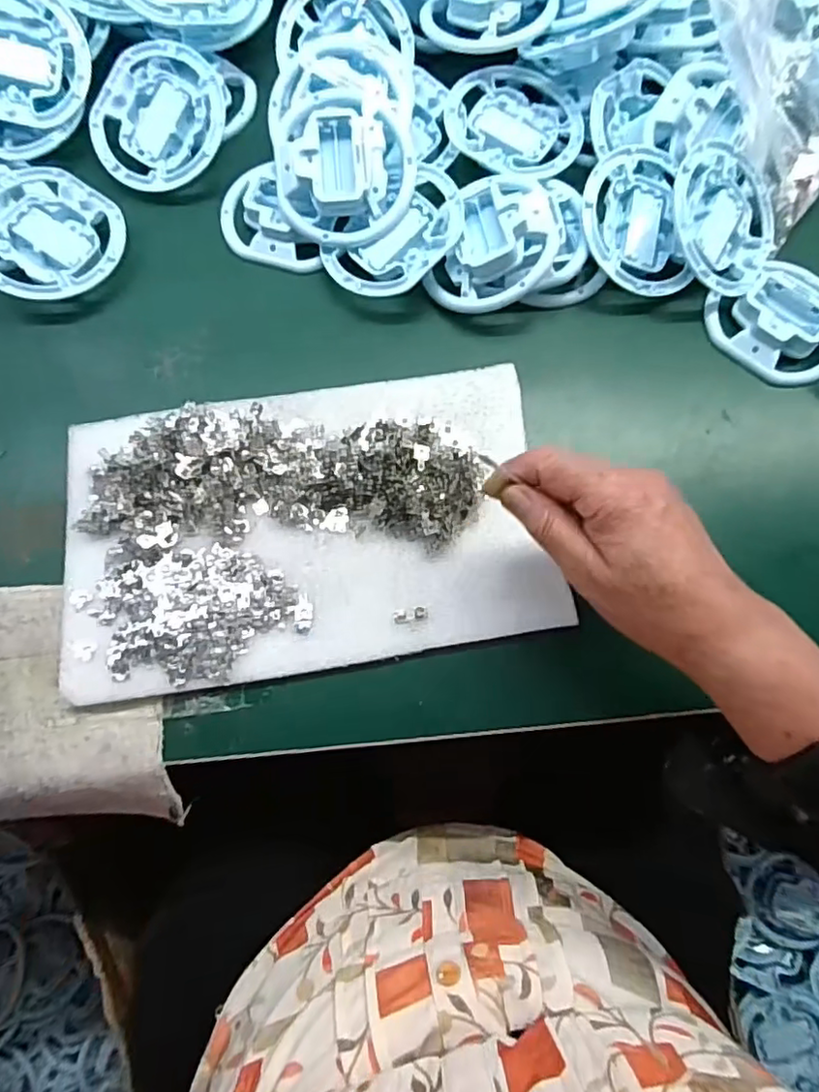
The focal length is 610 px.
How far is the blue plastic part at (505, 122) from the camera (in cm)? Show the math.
Endpoints: (443, 120), (583, 120)
Actual size ≈ 10.8 cm
Size in pixels = 583 - 443 = 140 px
Depth = focal length × actual size / size in pixels = 610 × 10.8 / 140 = 47.1 cm
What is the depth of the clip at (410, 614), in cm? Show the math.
Endpoints: (392, 619), (428, 612)
Actual size ≈ 2.2 cm
Size in pixels = √((428 - 392)² + (619 - 612)²) = 37 px
Depth = focal length × actual size / size in pixels = 610 × 2.2 / 37 = 36.3 cm
